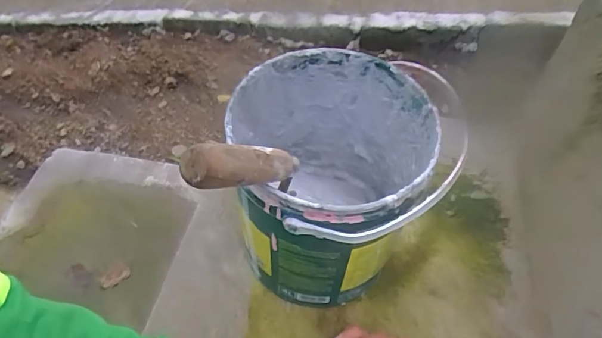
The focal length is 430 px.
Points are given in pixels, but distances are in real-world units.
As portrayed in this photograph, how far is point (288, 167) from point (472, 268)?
29.8 cm

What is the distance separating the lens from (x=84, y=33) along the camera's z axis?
5.970 ft

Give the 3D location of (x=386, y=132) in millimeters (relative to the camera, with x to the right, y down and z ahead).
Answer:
(86, -37, 431)

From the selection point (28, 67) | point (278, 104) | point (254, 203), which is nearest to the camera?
point (254, 203)

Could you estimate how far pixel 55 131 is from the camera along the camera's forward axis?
1.50 meters

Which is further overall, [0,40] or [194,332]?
[0,40]

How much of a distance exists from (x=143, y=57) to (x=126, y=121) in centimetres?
29.0

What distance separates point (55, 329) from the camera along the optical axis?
28.1cm

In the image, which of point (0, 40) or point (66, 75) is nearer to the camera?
point (66, 75)

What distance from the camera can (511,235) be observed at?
506 millimetres

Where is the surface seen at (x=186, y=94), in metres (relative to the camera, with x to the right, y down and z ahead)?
(-0.423, -0.276, 1.576)

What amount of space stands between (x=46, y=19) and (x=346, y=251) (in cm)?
206.5

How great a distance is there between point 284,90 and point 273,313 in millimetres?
230

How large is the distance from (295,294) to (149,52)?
1489mm

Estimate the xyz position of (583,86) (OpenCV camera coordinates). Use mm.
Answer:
(279, -81, 422)

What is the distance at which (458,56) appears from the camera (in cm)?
174.1

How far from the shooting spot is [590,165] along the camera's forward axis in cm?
38.6

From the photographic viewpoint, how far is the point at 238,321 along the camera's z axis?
43.8cm

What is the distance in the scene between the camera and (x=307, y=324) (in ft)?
1.44

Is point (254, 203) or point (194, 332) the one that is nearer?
point (254, 203)

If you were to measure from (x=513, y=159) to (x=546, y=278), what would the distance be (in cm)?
15.7

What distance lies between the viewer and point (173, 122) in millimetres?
1459

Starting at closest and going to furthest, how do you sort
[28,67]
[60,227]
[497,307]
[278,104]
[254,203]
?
[254,203]
[278,104]
[497,307]
[60,227]
[28,67]
